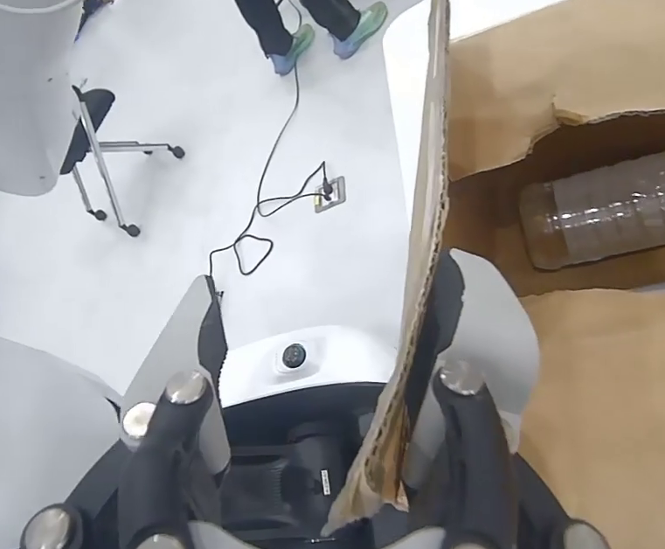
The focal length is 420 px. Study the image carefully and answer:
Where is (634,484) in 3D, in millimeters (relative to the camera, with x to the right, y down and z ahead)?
(109, 76, 145)

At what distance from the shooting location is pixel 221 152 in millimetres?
1943

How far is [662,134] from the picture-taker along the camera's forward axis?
283 mm

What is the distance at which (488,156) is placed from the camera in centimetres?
23.8

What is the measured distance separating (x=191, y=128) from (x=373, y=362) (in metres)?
1.893

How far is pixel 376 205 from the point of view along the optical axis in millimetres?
1369

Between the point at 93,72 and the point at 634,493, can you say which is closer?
the point at 634,493

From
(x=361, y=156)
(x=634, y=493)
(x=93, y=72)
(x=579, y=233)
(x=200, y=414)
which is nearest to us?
(x=200, y=414)

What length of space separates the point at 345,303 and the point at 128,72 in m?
2.729

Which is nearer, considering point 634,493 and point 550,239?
point 634,493

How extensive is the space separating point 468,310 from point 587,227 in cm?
27.8

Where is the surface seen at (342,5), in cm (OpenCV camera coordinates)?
(2.9, -104.2, 162.3)

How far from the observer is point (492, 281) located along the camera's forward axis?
0.104 metres

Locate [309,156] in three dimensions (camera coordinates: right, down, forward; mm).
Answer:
(-100, -457, 1635)

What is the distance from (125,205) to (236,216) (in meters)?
0.850

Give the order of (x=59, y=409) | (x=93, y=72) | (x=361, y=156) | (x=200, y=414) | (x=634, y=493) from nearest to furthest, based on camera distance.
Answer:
(x=200, y=414) → (x=634, y=493) → (x=59, y=409) → (x=361, y=156) → (x=93, y=72)

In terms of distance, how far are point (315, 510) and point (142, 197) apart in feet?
6.084

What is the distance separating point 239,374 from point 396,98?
570mm

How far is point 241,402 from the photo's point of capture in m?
0.781

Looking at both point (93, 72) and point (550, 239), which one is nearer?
point (550, 239)

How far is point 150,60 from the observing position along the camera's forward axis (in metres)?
2.854

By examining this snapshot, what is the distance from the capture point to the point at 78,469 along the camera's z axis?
15.78 inches

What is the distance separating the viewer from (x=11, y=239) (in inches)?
107.90
